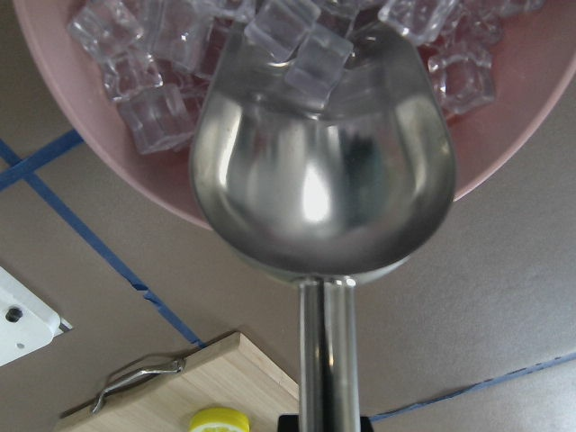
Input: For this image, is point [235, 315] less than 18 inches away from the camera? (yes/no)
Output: Yes.
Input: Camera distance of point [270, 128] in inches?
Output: About 5.9 inches.
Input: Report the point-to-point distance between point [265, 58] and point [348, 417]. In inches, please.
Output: About 4.9 inches.
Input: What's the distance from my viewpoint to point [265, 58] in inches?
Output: About 6.2 inches.
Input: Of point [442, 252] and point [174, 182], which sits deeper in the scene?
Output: Point [442, 252].
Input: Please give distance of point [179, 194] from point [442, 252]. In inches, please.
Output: About 8.7 inches.
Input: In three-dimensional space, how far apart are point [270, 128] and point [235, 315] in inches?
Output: About 9.6 inches.
